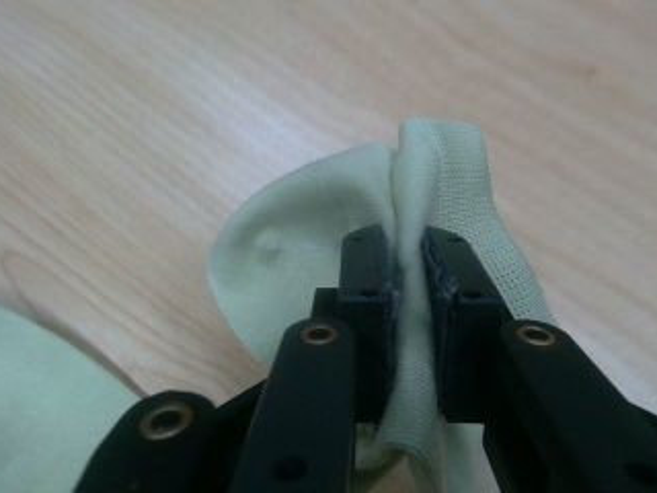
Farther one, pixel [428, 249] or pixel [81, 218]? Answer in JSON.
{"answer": "pixel [81, 218]"}
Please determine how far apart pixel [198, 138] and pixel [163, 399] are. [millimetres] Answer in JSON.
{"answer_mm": 131}
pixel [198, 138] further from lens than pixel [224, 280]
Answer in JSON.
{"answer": true}
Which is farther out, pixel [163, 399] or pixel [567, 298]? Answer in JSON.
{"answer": "pixel [567, 298]"}
